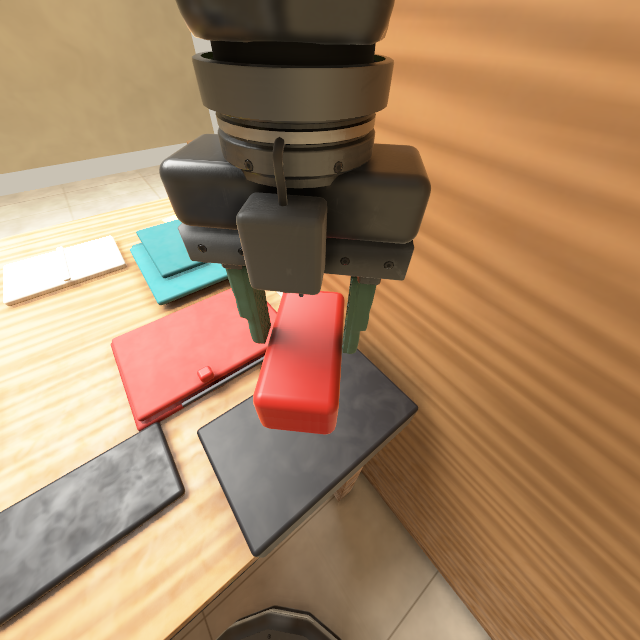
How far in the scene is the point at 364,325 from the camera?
18.0cm

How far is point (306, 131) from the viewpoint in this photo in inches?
3.42

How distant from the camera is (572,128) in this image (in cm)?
22.8

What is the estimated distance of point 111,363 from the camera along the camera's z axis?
2.178 feet

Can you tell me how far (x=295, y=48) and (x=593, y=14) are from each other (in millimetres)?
279

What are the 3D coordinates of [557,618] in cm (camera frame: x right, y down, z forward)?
(47.5, 59.7, 54.0)

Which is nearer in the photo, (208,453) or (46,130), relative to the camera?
(208,453)

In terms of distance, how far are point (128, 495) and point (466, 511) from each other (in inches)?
27.91

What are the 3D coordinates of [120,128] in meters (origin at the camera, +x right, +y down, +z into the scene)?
(-2.739, -2.629, 3.704)

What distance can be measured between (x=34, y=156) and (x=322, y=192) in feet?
17.217

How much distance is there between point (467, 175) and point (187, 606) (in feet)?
2.263

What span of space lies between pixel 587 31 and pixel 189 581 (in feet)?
2.487

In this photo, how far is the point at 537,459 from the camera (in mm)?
407

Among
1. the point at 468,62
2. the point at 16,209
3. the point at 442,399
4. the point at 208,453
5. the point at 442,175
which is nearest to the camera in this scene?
the point at 468,62

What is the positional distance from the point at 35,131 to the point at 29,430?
4.669m

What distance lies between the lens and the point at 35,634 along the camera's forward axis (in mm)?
372

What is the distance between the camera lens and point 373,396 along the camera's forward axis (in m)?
0.530

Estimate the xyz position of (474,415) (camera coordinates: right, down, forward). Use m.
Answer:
(0.270, 0.167, 0.471)

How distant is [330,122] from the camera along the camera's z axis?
8.6 centimetres

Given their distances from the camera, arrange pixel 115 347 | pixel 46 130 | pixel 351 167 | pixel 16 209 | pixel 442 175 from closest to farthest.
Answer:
pixel 351 167 < pixel 442 175 < pixel 115 347 < pixel 16 209 < pixel 46 130

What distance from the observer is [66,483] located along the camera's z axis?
0.477 m

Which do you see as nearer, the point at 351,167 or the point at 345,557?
the point at 351,167

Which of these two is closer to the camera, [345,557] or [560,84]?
[560,84]
